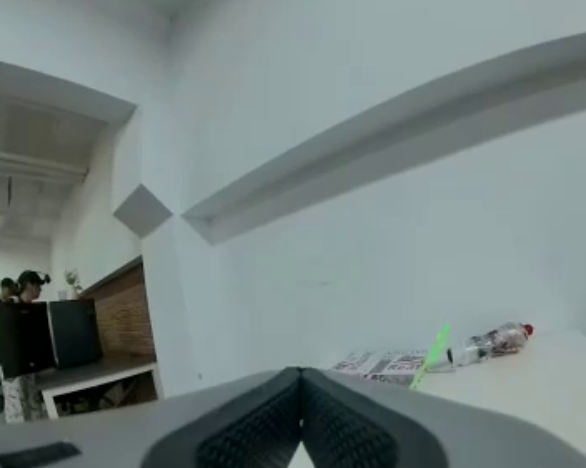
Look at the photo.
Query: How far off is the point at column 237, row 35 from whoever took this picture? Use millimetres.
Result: ~1051 mm.
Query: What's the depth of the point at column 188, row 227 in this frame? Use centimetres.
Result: ~118.6 cm.
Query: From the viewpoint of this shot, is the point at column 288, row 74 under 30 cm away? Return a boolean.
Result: False
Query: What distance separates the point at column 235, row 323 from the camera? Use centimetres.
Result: ~112.5 cm.
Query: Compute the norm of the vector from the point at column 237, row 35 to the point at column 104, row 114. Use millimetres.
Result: ~884 mm.
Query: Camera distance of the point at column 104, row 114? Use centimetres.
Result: ~120.7 cm.
